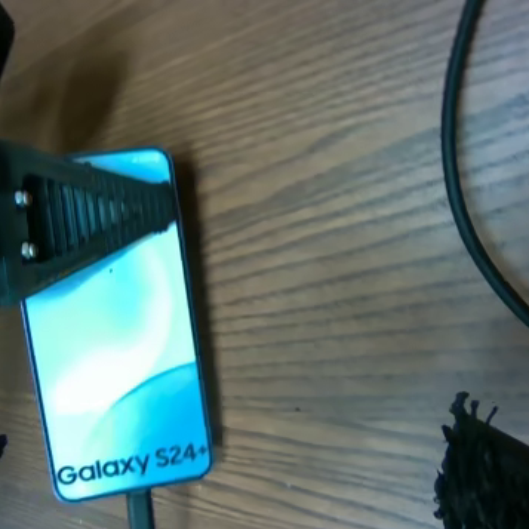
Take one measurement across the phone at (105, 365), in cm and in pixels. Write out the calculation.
Physical size: about 7.8 cm
Edges: (35, 378), (197, 349)
Apparent size = sqrt((197 - 35)^2 + (378 - 349)^2) = 165 px
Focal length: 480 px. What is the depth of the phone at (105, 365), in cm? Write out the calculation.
Depth = focal length * physical size / apparent size = 480 * 7.8 / 165 = 22.7 cm
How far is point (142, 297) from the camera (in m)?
0.22
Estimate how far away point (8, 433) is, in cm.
35.3
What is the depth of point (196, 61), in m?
0.23
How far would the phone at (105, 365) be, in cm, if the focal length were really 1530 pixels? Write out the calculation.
Depth = focal length * physical size / apparent size = 1530 * 7.8 / 165 = 72.3 cm
